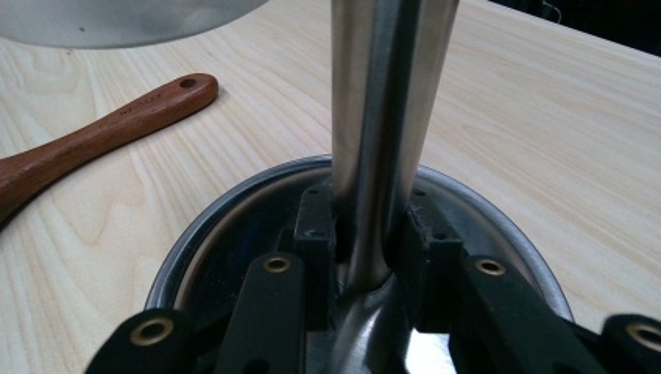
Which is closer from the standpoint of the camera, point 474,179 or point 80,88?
point 474,179

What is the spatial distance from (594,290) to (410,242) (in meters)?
0.096

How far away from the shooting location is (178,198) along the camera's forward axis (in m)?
0.155

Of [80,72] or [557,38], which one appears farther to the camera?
[557,38]

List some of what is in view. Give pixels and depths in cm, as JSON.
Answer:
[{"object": "base dish", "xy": [234, 211], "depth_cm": 14.4}]

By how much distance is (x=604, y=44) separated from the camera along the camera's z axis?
0.258 metres

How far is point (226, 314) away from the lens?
0.065 meters

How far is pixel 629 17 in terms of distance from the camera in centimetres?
105.5

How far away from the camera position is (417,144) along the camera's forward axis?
0.062 meters

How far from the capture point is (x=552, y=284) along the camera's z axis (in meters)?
0.121

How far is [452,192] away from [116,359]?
0.131m

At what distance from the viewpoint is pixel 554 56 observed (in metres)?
0.245

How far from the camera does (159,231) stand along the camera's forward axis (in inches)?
5.63

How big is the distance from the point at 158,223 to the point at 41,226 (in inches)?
1.99

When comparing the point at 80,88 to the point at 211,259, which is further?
the point at 80,88

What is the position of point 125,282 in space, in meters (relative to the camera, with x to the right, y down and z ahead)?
(-0.077, 0.036, 0.127)

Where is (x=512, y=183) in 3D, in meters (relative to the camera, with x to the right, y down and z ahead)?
(0.087, -0.002, 0.162)

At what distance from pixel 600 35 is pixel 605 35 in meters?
0.037
